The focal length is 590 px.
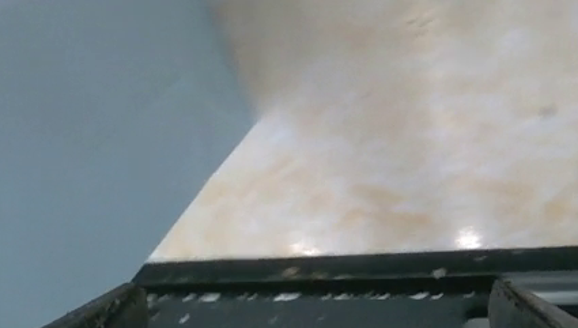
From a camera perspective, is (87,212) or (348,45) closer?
(87,212)

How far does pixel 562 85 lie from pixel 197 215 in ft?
0.784

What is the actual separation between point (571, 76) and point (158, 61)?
19.1cm

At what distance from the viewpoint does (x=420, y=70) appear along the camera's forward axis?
0.964 ft

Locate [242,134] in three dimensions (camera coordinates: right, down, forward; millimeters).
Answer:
(-25, -16, 337)

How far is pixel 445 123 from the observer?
304mm

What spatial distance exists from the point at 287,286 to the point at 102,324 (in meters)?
0.303

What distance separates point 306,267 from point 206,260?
0.076 meters

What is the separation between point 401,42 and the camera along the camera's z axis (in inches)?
11.42

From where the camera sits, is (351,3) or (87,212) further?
(351,3)

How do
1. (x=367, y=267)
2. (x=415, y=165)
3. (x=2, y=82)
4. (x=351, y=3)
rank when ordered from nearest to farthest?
1. (x=2, y=82)
2. (x=351, y=3)
3. (x=415, y=165)
4. (x=367, y=267)

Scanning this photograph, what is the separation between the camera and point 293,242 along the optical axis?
385 millimetres

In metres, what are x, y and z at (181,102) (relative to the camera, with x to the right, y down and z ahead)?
(-0.050, -0.028, 0.286)

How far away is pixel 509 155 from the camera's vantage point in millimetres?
302

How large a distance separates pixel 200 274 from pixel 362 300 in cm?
12.2

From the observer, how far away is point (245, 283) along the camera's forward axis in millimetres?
423

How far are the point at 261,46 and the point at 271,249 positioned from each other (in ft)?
0.469

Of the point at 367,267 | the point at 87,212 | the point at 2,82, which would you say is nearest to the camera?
the point at 2,82

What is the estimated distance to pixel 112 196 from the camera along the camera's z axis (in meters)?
0.239

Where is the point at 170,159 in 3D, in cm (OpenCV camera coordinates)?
(-5.4, -0.1, 27.6)

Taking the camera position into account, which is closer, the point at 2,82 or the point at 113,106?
the point at 2,82

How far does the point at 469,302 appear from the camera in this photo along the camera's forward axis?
1.185 feet

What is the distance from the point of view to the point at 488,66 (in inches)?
11.08
